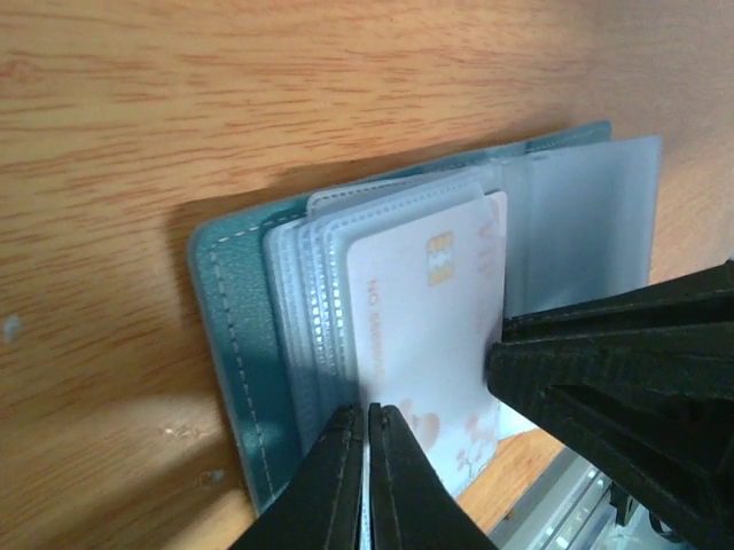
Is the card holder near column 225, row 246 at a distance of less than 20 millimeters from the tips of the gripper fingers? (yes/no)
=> no
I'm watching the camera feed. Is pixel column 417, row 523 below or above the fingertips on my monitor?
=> below
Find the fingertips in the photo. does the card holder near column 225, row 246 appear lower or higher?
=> higher
